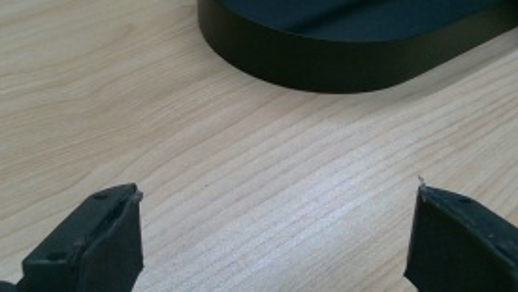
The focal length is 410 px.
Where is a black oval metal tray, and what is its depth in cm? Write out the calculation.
Pixel: (336, 27)
Opposite edges: (200, 27), (513, 27)
Size in the image = 513 − 200 = 313 px
True size ≈ 18.7 cm
Depth = focal length × true size ÷ size in the image = 410 × 18.7 ÷ 313 = 24.5 cm
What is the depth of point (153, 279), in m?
0.148
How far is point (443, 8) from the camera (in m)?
0.258
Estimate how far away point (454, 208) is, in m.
0.085
